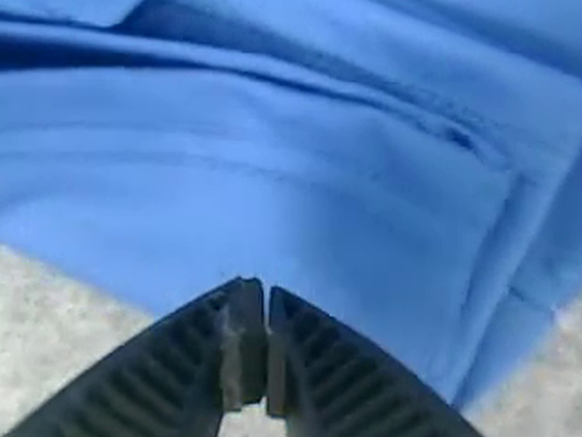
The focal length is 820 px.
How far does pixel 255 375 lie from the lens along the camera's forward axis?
0.397ft

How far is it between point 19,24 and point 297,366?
66mm

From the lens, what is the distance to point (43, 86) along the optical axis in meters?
0.13

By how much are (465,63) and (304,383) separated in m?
0.06

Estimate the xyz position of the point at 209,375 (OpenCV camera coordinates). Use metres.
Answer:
(-0.011, 0.021, 0.112)

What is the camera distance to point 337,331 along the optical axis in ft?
0.39

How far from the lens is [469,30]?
129 mm

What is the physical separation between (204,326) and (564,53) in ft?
0.23

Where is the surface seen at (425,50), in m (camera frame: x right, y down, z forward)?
(0.021, -0.026, 0.127)

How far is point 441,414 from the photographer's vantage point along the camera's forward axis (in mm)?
101

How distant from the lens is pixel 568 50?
0.430ft

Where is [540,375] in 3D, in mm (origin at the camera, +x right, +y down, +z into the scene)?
(51, 32, 168)

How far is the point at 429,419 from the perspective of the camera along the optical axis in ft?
0.33

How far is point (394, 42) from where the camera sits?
127mm

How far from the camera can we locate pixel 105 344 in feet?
0.54
